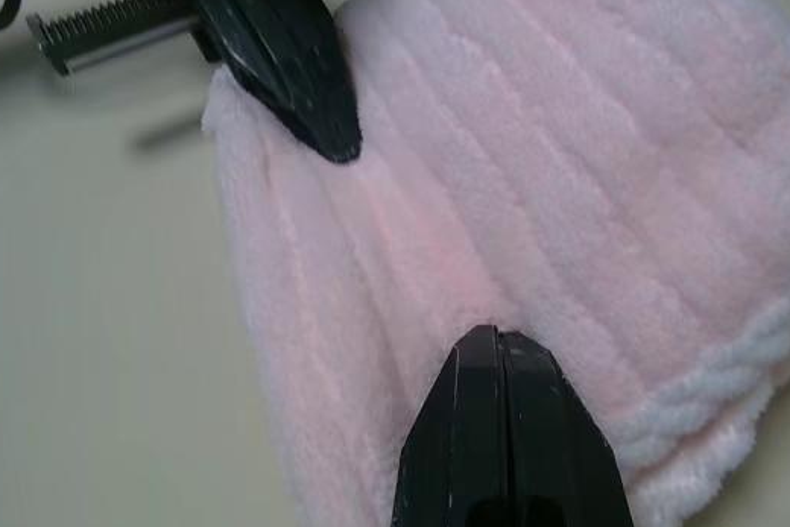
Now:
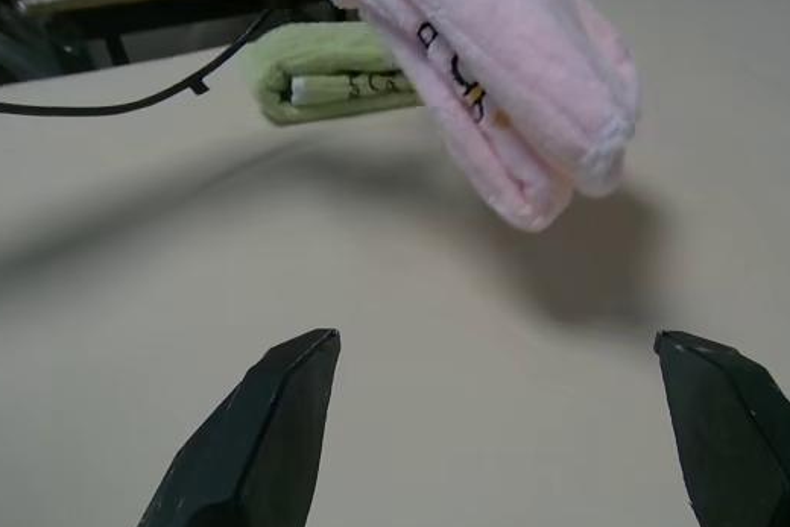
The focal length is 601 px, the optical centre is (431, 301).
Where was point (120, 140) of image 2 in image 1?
out of view
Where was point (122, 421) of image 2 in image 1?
[19, 290]
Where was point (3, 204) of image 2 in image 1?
out of view
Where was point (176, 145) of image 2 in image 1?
out of view
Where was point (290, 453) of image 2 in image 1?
on the gripper
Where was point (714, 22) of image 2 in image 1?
out of view
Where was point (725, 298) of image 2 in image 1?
out of view
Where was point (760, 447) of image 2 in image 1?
on the gripper
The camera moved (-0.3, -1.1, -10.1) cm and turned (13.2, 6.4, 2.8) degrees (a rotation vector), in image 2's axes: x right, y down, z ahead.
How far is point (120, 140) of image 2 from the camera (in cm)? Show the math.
Match in image 1: out of view, so can't triangulate
Depth by eye: about 47.2 cm
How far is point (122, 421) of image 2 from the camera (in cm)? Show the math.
Match in image 1: (19, 290)
Lens distortion: small
Corrected for the turn = (19, 290) rotated by (-13.2, -6.4, -2.8) degrees = (-99, 461)
Shift in x = -99 - 122 = -221 px
Pixels from centre = -99 - 431 = -530 px
Depth = (focal length * move right - pixels from centre * move ahead) / shift = (601 * (-0.3) - (-530) * (-10.1)) / (-221) = (-180.3 - 5353) / (-221) = -5533.3 / (-221) = 25.0 cm
